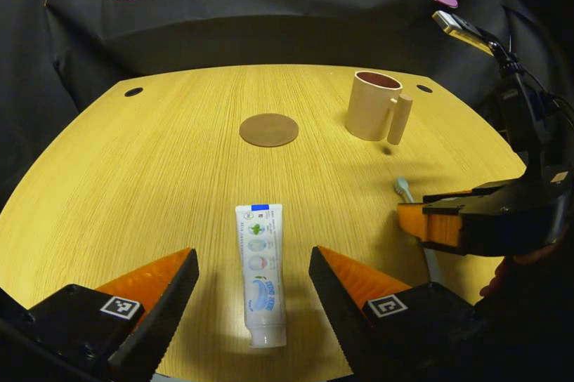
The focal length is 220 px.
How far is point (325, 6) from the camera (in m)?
0.433
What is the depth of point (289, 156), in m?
0.286
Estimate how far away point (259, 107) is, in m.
0.381
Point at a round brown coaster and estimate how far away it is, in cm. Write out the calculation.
Location: (268, 130)
Edges: (239, 130), (298, 130)
Span in pixels = 298 - 239 = 59 px
True span ≈ 8.7 cm
Distance from the camera = focal length × true span / span in pixels = 220 × 8.7 / 59 = 32.4 cm
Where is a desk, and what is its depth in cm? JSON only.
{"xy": [146, 159], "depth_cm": 29.3}
